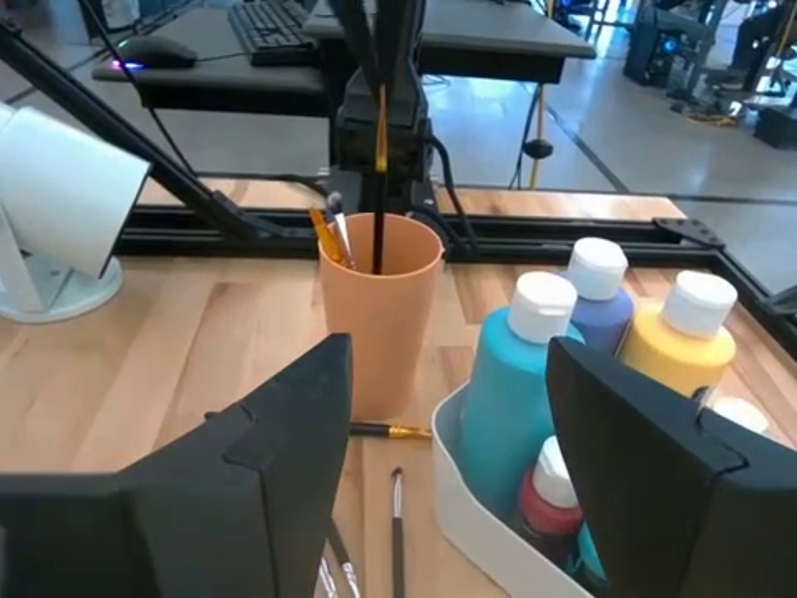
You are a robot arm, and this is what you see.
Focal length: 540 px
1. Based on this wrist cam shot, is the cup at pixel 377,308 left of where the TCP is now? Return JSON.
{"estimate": true}
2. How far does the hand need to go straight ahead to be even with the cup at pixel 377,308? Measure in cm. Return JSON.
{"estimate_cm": 20.0}
